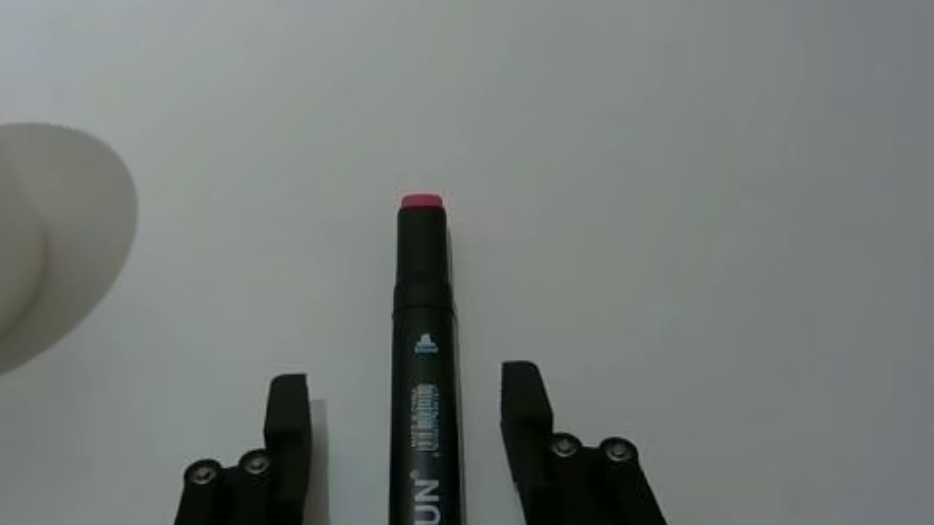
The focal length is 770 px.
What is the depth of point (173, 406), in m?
0.20
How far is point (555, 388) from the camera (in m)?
0.19
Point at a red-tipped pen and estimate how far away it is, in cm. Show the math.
Location: (421, 361)
Opposite edges: (392, 375), (457, 375)
Apparent size = 457 − 392 = 65 px
Actual size ≈ 1.5 cm
Depth = focal length × actual size / apparent size = 770 × 1.5 / 65 = 17.8 cm
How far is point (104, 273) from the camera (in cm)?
22.0
